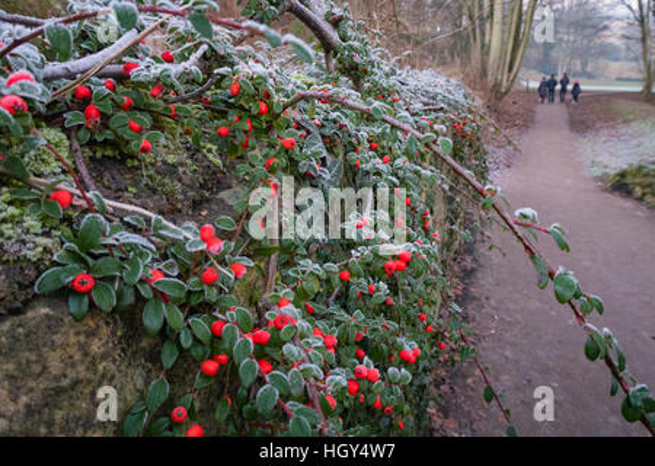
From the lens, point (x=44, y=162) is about 18.8 centimeters away.
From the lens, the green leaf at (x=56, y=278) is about 17.6 centimeters away.
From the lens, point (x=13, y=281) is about 17.7 centimeters away.
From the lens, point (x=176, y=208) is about 20.4 centimeters away.
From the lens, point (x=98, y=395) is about 17.7 centimeters away.
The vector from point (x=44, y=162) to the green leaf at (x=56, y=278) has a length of 5.1 centimeters.
